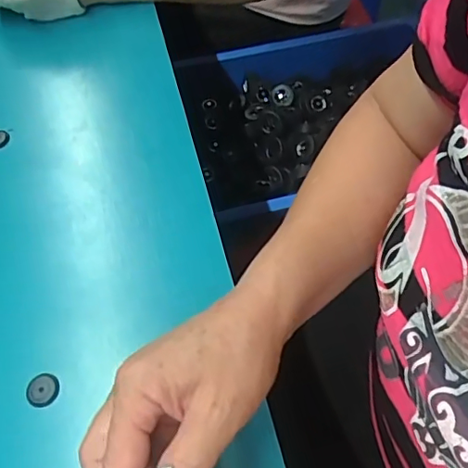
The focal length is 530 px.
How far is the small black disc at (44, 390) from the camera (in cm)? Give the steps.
Endpoints: (42, 373), (42, 407)
Physical span ≈ 2.2 cm
Span in the image = 407 - 373 = 34 px
Depth = focal length * physical span / span in the image = 530 * 2.2 / 34 = 34.3 cm
